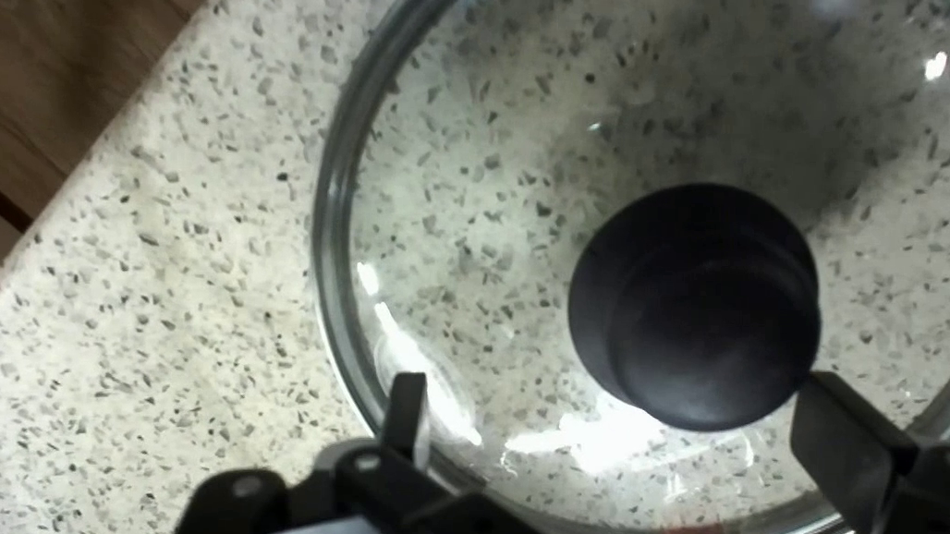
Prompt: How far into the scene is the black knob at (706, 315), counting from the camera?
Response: It's roughly 131 mm from the lens.

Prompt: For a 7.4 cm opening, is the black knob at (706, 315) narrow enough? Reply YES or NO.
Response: YES.

